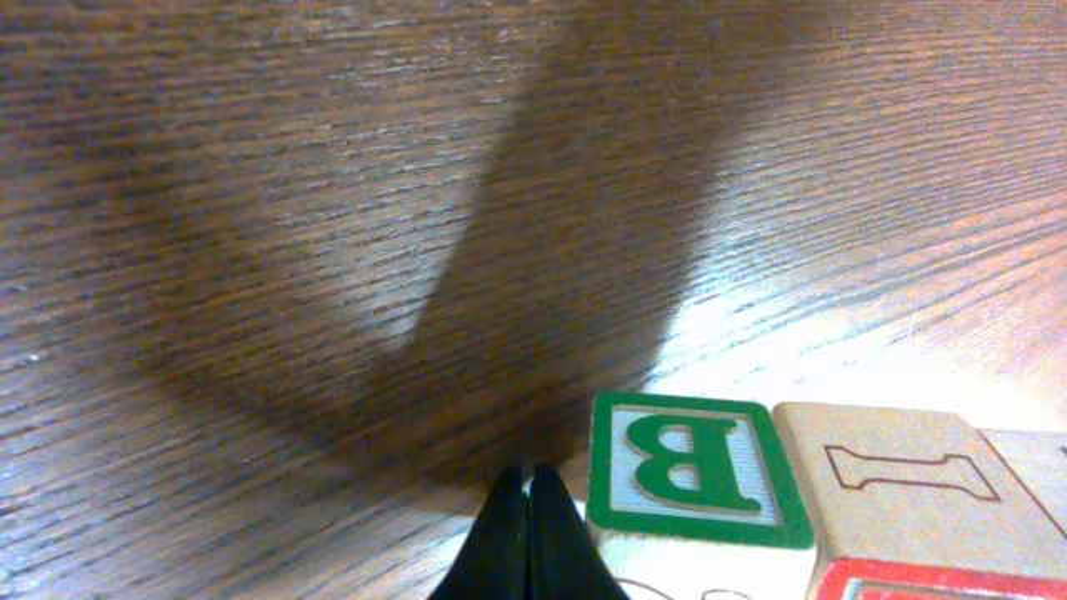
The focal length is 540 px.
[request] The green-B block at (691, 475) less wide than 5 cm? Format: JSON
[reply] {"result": true}
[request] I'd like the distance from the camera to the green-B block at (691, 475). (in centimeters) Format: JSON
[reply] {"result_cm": 7.8}
